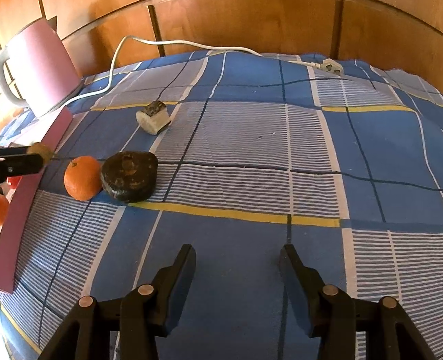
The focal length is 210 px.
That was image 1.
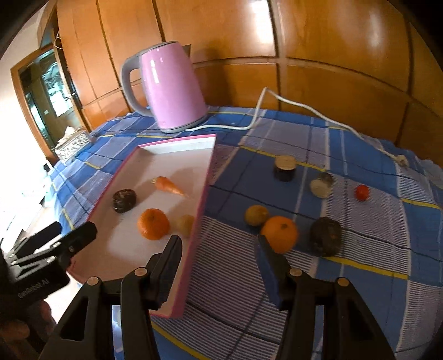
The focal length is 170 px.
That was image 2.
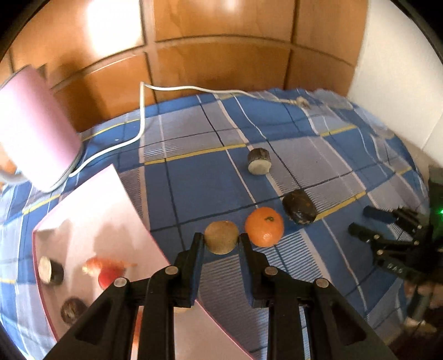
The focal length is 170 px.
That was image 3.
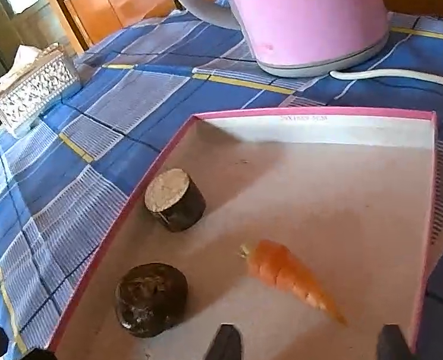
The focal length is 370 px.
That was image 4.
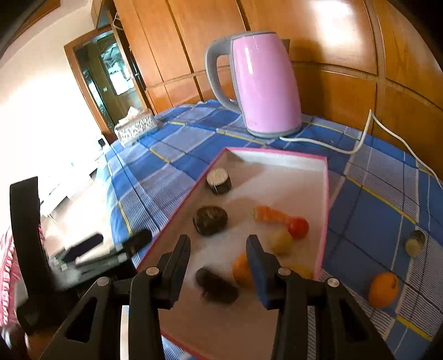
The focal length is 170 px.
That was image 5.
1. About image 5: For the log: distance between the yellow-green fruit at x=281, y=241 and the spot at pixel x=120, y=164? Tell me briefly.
About 53.2 centimetres, straight-line.
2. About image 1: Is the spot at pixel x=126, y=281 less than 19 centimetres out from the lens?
Yep.
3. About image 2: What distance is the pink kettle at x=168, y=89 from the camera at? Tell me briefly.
Its depth is about 33.6 centimetres.
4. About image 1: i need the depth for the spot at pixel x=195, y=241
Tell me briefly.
Around 13.3 centimetres.
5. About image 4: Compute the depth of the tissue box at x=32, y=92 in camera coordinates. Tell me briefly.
The tissue box at x=32, y=92 sits about 60.1 centimetres away.
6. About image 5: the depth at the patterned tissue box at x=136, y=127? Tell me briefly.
58.1 centimetres.
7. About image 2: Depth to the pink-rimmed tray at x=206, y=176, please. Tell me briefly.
It's about 22.8 centimetres away.
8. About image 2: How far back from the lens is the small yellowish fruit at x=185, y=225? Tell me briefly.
Around 18.7 centimetres.
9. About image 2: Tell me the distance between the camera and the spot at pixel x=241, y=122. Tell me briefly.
About 39.2 centimetres from the camera.
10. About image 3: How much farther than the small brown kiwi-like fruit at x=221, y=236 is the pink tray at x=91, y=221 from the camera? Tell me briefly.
by 6.1 centimetres
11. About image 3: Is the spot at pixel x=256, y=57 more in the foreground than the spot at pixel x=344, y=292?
Nope.
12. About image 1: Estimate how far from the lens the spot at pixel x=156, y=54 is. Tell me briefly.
Its depth is about 42.4 centimetres.
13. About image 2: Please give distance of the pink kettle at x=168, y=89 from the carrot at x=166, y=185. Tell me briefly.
I'd say 25.1 centimetres.
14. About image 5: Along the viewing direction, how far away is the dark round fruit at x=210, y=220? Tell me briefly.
Looks like 20.9 centimetres.
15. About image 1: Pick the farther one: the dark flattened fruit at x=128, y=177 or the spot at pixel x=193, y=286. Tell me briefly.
the dark flattened fruit at x=128, y=177
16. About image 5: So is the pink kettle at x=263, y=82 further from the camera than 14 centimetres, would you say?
Yep.
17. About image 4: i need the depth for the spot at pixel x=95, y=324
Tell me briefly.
Close to 21.4 centimetres.
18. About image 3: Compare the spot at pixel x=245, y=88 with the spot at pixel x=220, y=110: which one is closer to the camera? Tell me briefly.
It looks like the spot at pixel x=220, y=110 is nearer.
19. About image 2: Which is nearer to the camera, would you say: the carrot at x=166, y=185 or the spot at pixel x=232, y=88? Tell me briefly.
The nearer one is the carrot at x=166, y=185.
